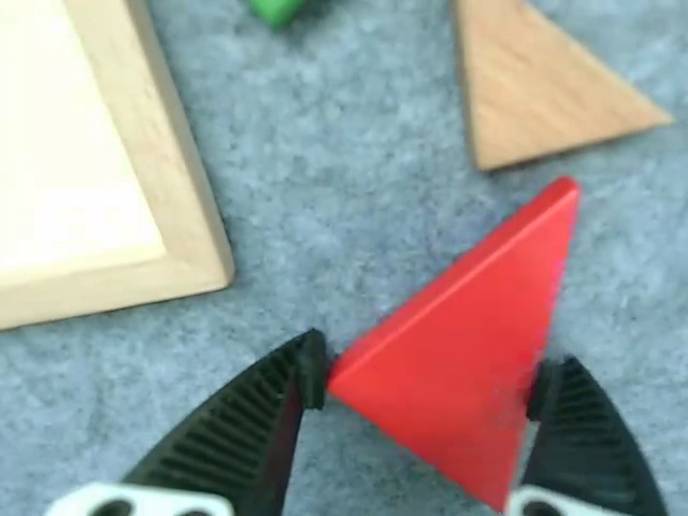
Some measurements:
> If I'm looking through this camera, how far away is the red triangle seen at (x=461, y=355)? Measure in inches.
4.3
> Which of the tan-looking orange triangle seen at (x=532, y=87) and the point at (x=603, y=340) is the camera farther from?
point at (x=603, y=340)
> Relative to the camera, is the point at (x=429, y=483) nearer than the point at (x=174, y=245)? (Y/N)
N
